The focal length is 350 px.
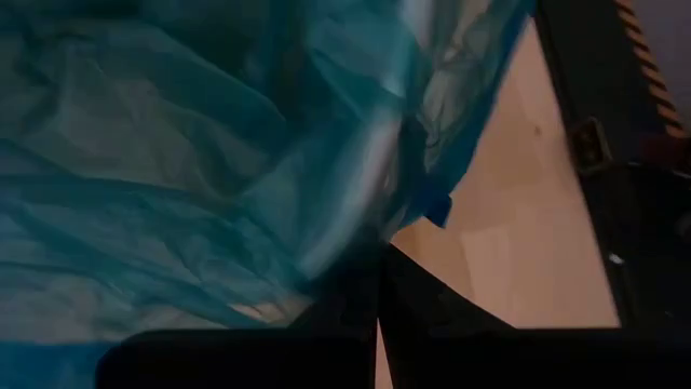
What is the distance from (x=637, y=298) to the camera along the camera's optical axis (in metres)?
0.309

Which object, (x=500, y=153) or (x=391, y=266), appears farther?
(x=500, y=153)

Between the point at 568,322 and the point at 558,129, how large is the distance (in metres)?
0.181

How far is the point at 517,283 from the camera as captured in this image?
32.5 centimetres

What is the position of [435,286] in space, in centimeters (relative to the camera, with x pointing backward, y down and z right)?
(-7.4, 1.9, 1.9)

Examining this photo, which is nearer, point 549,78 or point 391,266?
point 391,266

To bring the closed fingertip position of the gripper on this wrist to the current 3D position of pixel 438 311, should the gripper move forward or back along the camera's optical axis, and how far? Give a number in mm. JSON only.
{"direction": "back", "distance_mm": 46}

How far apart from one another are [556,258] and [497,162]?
105 millimetres

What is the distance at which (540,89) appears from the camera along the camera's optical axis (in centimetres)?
34.5

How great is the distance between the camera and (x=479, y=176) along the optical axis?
0.344 m

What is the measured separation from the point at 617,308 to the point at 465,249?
0.459 feet

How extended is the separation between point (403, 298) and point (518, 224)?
300 millimetres

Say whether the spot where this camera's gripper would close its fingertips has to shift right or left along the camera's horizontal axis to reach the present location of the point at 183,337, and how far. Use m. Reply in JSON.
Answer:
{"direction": "left", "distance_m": 0.027}

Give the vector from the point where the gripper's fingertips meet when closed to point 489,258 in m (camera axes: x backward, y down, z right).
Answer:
(-0.222, 0.039, 0.125)

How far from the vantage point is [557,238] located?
1.064ft

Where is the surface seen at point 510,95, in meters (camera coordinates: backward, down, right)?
(-0.349, -0.102, 0.163)

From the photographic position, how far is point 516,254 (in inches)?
12.92

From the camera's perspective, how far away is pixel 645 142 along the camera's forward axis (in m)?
0.286

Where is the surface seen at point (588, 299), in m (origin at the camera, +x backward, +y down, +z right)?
(-0.313, 0.092, 0.218)

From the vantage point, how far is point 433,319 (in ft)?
0.202

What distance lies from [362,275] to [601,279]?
1.085ft

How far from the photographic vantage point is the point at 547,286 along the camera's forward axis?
320 millimetres

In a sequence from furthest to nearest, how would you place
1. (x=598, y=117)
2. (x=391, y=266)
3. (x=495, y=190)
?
(x=495, y=190) → (x=598, y=117) → (x=391, y=266)

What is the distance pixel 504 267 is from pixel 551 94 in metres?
0.176

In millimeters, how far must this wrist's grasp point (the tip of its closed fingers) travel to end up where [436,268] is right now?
247

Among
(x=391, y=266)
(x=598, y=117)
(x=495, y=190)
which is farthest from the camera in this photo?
(x=495, y=190)
